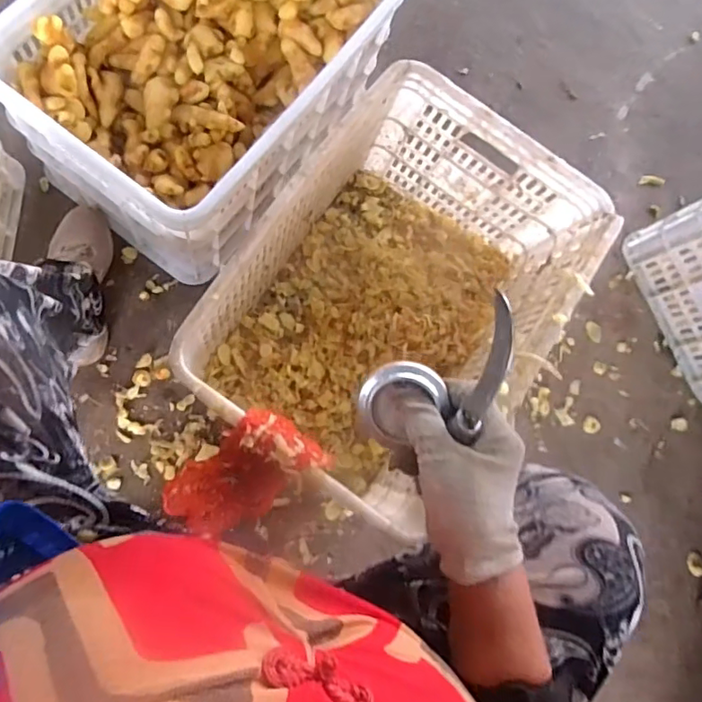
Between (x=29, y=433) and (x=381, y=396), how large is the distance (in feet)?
0.878

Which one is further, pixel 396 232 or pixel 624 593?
pixel 396 232

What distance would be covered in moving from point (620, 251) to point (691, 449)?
354 millimetres

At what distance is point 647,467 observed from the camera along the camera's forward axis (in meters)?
0.983

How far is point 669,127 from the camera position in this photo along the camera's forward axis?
1.071m

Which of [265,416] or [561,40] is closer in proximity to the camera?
[265,416]

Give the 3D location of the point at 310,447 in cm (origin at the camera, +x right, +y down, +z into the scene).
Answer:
(-4.7, 10.1, 59.0)

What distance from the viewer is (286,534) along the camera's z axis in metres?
0.844

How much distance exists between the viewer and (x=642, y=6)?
110.8cm

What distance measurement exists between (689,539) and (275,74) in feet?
3.291

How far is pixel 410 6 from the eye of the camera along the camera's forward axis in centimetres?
104.4

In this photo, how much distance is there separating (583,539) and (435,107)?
567 millimetres

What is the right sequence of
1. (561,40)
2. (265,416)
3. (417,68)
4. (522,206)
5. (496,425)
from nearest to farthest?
(496,425) < (265,416) < (417,68) < (522,206) < (561,40)

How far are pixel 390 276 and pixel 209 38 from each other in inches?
18.39

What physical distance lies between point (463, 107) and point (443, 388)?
479 mm

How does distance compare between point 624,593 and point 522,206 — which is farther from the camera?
point 522,206

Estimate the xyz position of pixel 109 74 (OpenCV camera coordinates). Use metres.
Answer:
(-0.364, -0.416, 0.727)

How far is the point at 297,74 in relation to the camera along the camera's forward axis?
755mm

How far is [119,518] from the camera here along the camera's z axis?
0.412 metres

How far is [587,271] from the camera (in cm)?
70.4

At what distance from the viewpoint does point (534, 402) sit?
96.2cm

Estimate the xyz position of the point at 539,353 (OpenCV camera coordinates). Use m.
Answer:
(0.224, -0.002, 0.673)

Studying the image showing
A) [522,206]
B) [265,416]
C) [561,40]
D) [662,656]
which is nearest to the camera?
[265,416]
